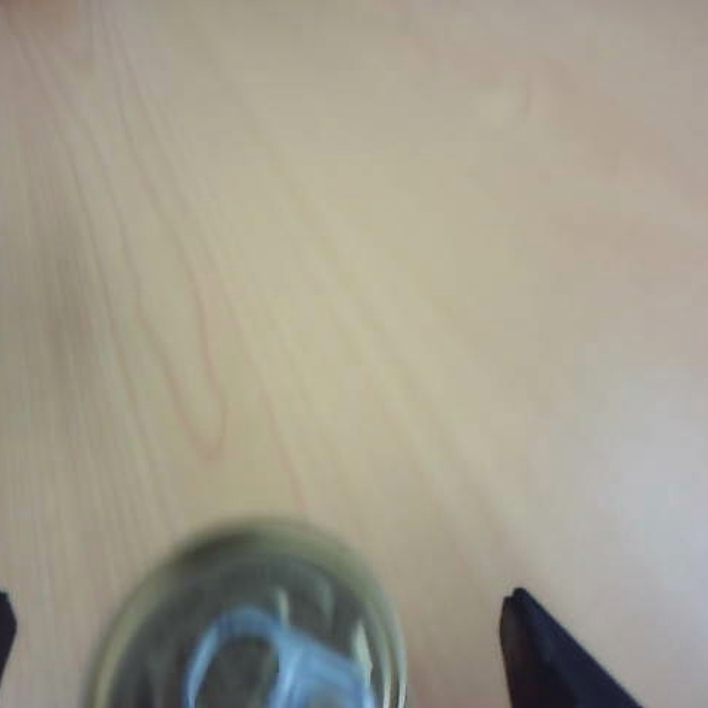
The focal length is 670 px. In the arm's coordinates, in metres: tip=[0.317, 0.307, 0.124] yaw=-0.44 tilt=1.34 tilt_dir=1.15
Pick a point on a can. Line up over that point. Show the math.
Can: pixel (263, 615)
Where the gripper would land: below the image
Gap right in the image ≈ -0.019 m
Gap up in the image ≈ 0.042 m
Image right, in the arm's axes = (cos(yaw), sin(yaw)) = (cos(-0.44), sin(-0.44)) = (0.905, -0.426)
Image up, in the arm's axes = (-sin(yaw), cos(yaw)) = (0.426, 0.905)
Move = gap right × image right + gap up × image up = -0.019 × (0.905, -0.426) + 0.042 × (0.426, 0.905) = (0.001, 0.046) m
Target = tip + move = (0.317, 0.307) + (0.001, 0.046) = (0.318, 0.353) m
Distance to move = √(0.001² + 0.046²) = 0.046 m
Lined up before moving (within 0.02 m)? 0.046 ≥ 0.02, so no
